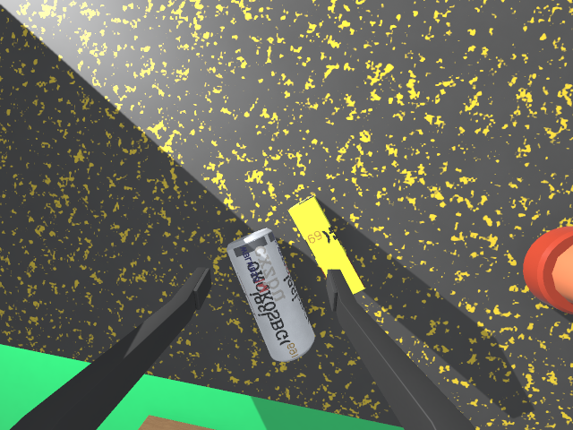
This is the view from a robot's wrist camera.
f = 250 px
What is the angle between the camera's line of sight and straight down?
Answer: roughly 7 deg
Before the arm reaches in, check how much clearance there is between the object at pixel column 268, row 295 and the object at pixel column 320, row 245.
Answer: roughly 4 cm
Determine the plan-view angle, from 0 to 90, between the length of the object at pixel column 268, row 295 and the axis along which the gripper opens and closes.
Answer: roughly 67 deg
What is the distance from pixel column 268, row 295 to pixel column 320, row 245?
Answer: roughly 10 cm
